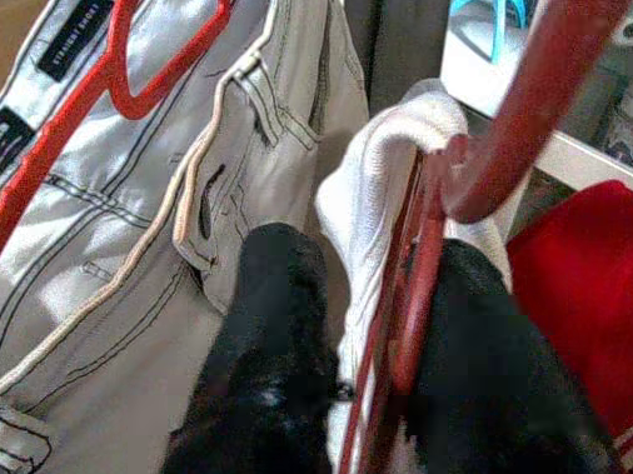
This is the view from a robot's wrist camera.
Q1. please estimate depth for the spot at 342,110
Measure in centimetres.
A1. 26.7 cm.

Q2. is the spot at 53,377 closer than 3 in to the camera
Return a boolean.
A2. False

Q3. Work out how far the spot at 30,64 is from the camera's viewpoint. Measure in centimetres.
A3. 27.6 cm.

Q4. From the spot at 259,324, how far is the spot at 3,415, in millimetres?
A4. 121 mm.

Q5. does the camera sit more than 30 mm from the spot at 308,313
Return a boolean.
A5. True

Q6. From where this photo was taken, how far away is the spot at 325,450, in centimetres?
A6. 6.4 cm.

